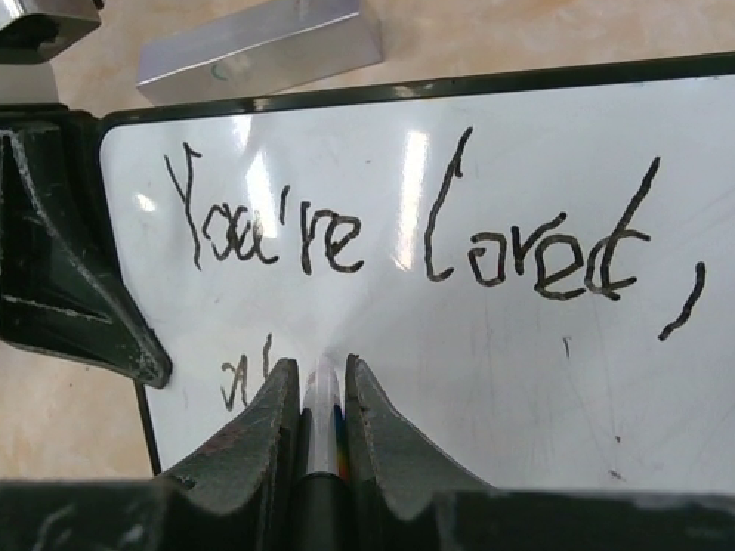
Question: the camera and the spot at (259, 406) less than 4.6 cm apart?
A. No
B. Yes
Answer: A

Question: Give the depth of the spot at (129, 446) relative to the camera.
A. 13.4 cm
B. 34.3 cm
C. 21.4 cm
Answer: B

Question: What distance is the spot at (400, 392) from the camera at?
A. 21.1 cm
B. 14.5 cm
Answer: A

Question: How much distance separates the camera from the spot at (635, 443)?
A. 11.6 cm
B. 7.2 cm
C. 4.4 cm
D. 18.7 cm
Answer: D

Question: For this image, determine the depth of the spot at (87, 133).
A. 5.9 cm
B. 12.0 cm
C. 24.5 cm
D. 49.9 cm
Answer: C

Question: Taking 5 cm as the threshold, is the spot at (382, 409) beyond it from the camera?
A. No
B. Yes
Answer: B

